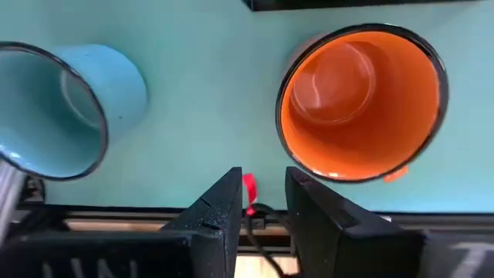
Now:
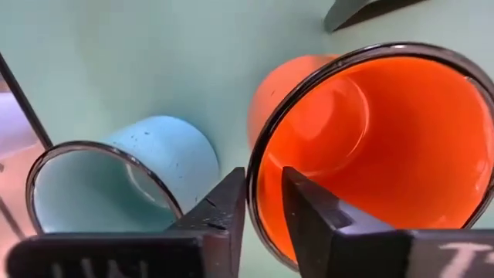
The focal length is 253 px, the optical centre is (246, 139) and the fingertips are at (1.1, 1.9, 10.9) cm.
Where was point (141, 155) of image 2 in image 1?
[81, 70]
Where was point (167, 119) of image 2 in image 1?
[109, 50]
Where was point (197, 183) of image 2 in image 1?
[126, 107]
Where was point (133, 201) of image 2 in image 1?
[62, 113]
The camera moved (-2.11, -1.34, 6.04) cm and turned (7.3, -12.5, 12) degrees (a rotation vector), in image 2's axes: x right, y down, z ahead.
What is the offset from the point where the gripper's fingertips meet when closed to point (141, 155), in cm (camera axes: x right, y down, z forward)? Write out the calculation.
In image 1: (81, 70)
Lens distortion: small
Corrected for the turn = (81, 70) rotated by (-7.3, 12.5, -12) degrees = (147, 135)
Parallax in y = 135 - 155 = -20 px
Pixels from centre = 135 - 139 = -4 px
Depth = (focal length × move down - pixels from centre × move ahead) / parallax = (253 × (-1.34) - (-4) × 6.04) / (-20) = (-339.02 - (-24.16)) / (-20) = -314.86 / (-20) = 15.7 cm
Right of the camera = (x - centre x) × depth / focal length = (141 - 246) × 15.7 / 253 = -6.5 cm
Down from the camera = (y - centre y) × depth / focal length = (155 - 139) × 15.7 / 253 = 1.0 cm
From the fingertips = (right, down, depth) - fingertips = (-6.5, 1.0, 15.7) - (1.1, 1.9, 10.9) = (-7.6, -0.9, 4.8) cm
If I closed now, would that point be between the fingertips? no
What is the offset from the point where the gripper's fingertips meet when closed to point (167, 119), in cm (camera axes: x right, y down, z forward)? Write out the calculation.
In image 1: (109, 50)
Lens distortion: small
Corrected for the turn = (109, 50) rotated by (-7.3, 12.5, -12) degrees = (166, 112)
Parallax in y = 112 - 119 = -7 px, too small to triangulate
Depth ≈ 22.1 cm
Right of the camera = (x - centre x) × depth / focal length = (167 - 246) × 22.1 / 253 = -6.9 cm
Down from the camera = (y - centre y) × depth / focal length = (119 - 139) × 22.1 / 253 = -1.7 cm
From the fingertips = (right, down, depth) - fingertips = (-6.9, -1.7, 22.1) - (1.1, 1.9, 10.9) = (-8.0, -3.6, 11.2) cm
If I closed now, would that point be between the fingertips? no
